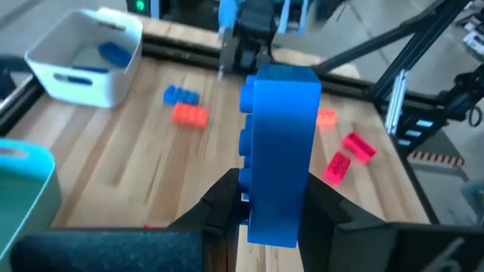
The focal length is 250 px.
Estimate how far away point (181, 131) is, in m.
0.445
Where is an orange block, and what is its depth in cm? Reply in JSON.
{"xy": [190, 114], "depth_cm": 45.0}
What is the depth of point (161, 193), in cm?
36.2
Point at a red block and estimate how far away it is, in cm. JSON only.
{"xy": [357, 144], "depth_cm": 50.2}
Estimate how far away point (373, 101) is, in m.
0.644
